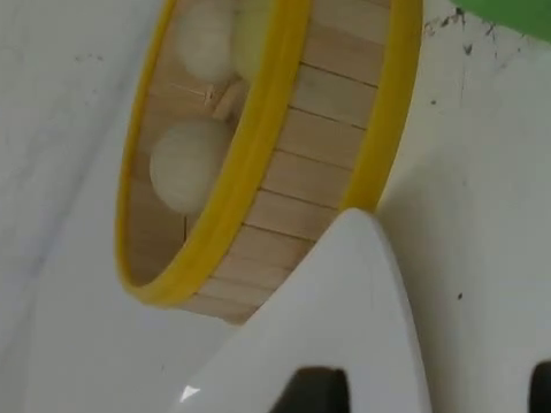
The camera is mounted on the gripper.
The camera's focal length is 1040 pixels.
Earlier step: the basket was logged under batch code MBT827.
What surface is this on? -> A white, slightly dirty surface
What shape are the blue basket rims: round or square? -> Yellow
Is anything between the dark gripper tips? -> The dark tips at the edge don't appear to be gripping anything.
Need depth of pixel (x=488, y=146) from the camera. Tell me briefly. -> The camera's distance to pixel (x=488, y=146) comes out to 14.3 inches.
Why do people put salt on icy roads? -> Salt lowers the freezing point of water, which helps the ice melt.
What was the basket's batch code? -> MBT827
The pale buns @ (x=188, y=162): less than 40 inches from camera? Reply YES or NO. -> YES
